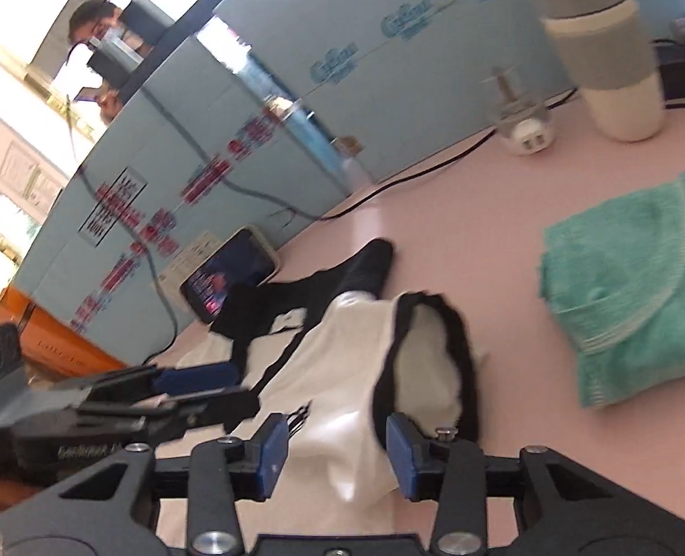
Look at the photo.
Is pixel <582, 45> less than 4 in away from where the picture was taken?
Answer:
no
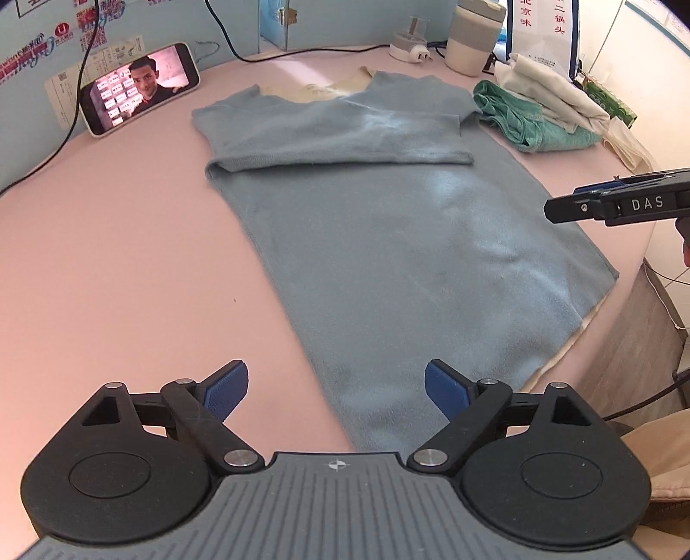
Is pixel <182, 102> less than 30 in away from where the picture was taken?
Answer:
yes
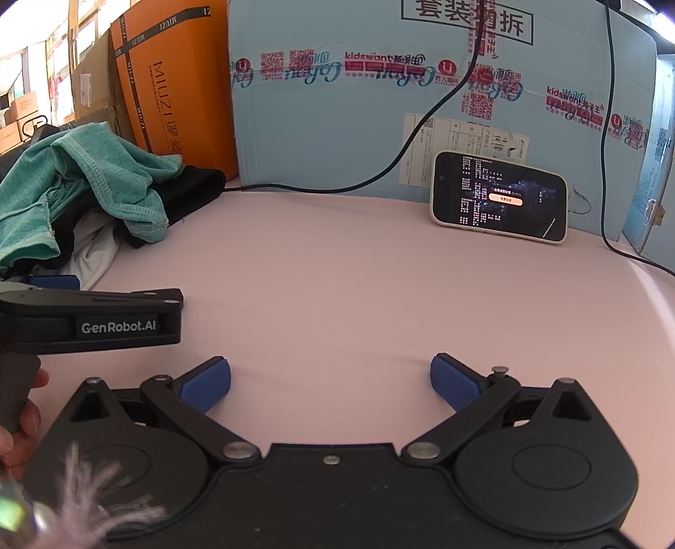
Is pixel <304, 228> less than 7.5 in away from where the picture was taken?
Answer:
no
